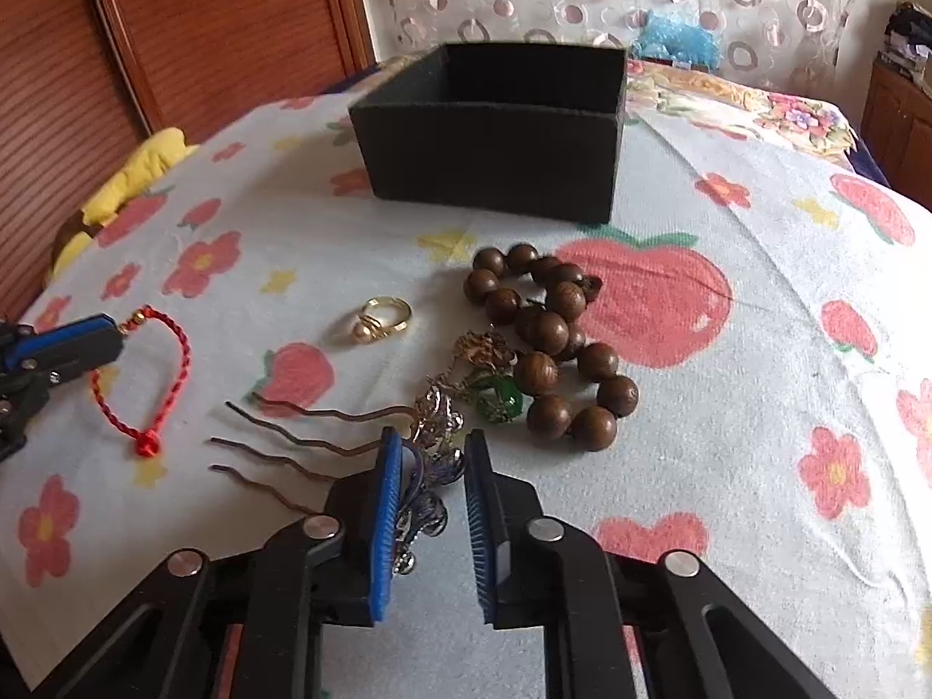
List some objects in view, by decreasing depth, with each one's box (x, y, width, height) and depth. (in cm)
- yellow cloth: [48, 128, 149, 154]; 52.8 cm
- gold ring: [351, 296, 62, 47]; 16.9 cm
- black open box: [350, 43, 275, 181]; 16.9 cm
- brown wooden bead bracelet: [464, 243, 174, 209]; 13.7 cm
- metal hair comb: [210, 383, 253, 192]; 12.7 cm

